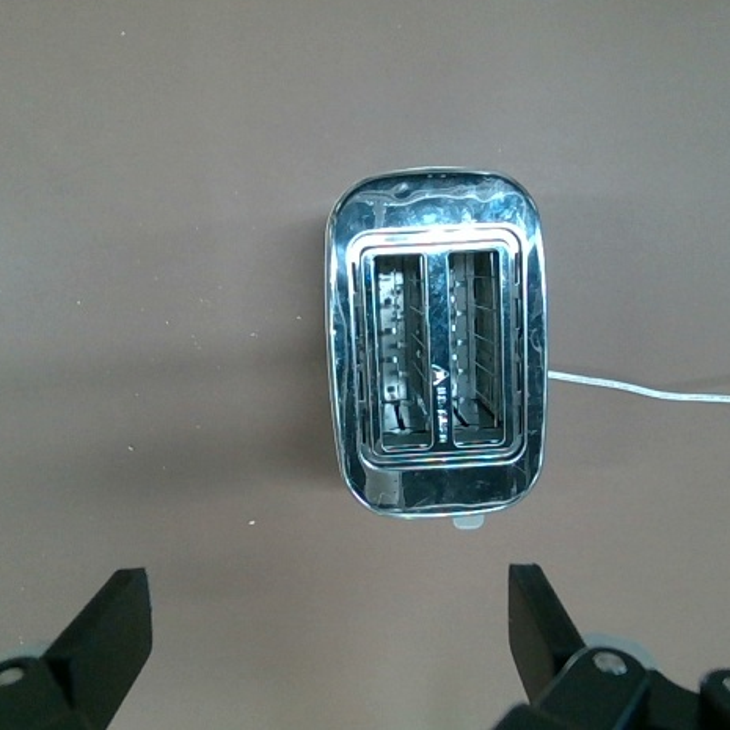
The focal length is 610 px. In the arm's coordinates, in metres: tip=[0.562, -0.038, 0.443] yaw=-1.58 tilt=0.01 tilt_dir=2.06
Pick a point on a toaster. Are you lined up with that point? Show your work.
Toaster: pixel (438, 341)
Where the gripper would land: (354, 395)
Error right in the image ≈ 0.060 m
Error up in the image ≈ 0.038 m
Image right, in the arm's axes = (cos(yaw), sin(yaw)) = (cos(-1.58), sin(-1.58)) = (-0.009, -1.000)
Image up, in the arm's axes = (-sin(yaw), cos(yaw)) = (1.000, -0.009)
Move = error right × image right + error up × image up = 0.060 × (-0.009, -1.000) + 0.038 × (1.000, -0.009) = (0.037, -0.060) m
Goal = tip + move = (0.562, -0.038) + (0.037, -0.060) = (0.599, -0.098) m
Distance to move = √(0.037² + (-0.060)²) = 0.070 m
Lined up (within 0.02 m)? 0.070 ≥ 0.02, so no
